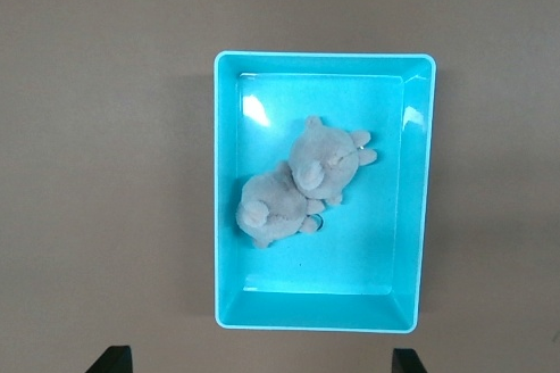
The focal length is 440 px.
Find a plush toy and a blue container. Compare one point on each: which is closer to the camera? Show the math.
Plush toy: at (327, 156), depth ≈ 51.7 cm
Blue container: at (348, 276), depth ≈ 62.2 cm
Comparison: 51.7 < 62.2
Closer to the camera: plush toy
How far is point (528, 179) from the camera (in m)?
0.593
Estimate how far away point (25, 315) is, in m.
0.642
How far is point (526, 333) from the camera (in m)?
0.630
